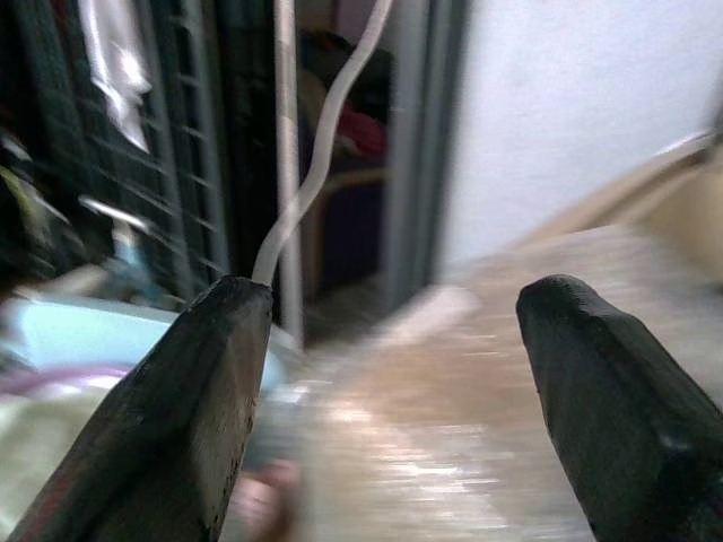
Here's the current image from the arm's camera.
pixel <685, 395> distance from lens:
61 millimetres.
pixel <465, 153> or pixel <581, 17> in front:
Pixel <581, 17>.
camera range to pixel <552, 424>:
87 millimetres.
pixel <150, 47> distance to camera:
1172 millimetres.
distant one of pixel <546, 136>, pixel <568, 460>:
Pixel <546, 136>.
